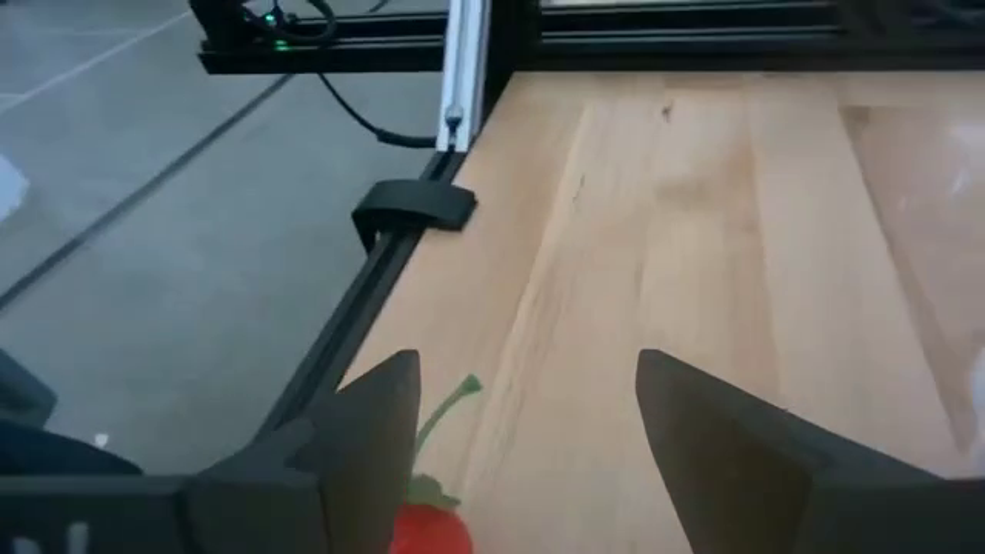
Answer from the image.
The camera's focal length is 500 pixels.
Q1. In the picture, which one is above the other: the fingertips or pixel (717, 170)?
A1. pixel (717, 170)

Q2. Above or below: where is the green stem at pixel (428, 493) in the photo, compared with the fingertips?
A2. below

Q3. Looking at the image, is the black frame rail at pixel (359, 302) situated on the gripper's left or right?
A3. left

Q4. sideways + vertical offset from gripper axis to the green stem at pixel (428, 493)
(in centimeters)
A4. left: 2.9, down: 6.0

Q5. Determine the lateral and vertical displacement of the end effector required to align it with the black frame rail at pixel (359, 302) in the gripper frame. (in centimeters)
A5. left: 6.7, down: 3.0

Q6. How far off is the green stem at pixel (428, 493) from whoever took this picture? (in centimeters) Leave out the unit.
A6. 15.5

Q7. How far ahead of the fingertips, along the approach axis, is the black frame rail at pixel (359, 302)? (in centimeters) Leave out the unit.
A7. 10.6

